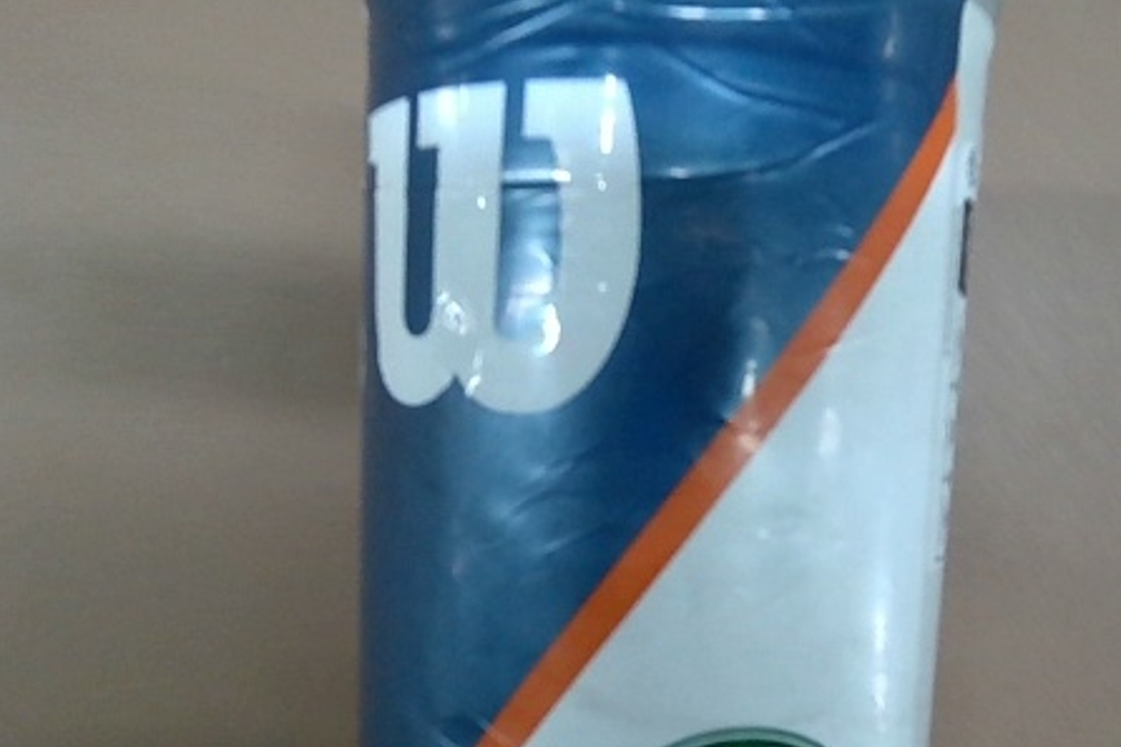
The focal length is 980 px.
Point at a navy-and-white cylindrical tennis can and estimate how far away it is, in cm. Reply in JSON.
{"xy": [677, 106], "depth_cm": 8.5}
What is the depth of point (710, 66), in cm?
8.5
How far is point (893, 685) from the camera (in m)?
0.099
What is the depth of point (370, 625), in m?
0.103
